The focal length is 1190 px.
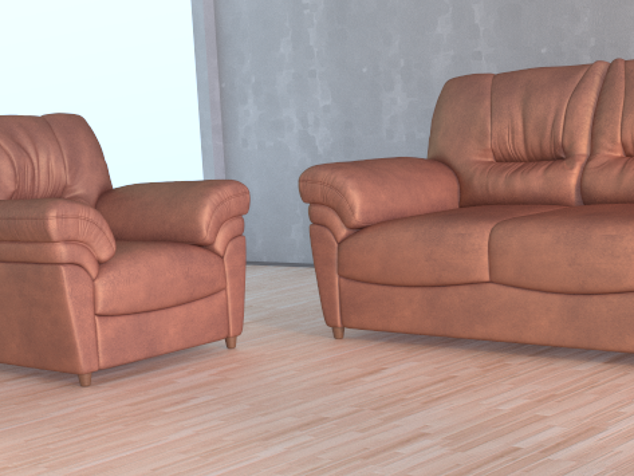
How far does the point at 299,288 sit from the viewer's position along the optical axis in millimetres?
5912

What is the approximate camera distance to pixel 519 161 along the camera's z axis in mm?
4728

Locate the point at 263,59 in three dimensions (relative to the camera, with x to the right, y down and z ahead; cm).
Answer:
(-31, -102, 686)

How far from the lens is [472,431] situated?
3072mm

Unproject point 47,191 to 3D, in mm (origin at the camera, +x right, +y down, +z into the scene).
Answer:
(-1033, -181, 4505)

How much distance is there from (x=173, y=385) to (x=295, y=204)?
3.11 metres

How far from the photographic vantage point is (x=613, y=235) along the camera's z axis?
3691mm

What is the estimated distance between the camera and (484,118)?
187 inches

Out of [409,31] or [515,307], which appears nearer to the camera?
[515,307]

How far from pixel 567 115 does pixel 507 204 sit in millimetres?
390

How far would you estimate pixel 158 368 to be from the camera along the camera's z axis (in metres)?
4.10

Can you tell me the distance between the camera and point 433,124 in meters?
4.98

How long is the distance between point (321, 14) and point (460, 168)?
2.06m

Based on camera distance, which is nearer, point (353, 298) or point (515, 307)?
point (515, 307)

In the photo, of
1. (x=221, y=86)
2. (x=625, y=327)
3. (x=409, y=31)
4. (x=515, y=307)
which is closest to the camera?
(x=625, y=327)

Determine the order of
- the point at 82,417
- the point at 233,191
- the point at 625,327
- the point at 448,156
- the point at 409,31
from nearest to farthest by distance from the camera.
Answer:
the point at 82,417, the point at 625,327, the point at 233,191, the point at 448,156, the point at 409,31

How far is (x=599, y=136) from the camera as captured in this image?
4.44 meters

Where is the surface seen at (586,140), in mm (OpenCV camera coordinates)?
(982, -356, 4493)

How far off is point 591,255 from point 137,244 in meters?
1.51

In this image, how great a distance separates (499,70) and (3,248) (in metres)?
2.90

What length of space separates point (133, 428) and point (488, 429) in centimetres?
97

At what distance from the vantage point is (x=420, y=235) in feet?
13.6

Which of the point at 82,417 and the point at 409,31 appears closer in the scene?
the point at 82,417
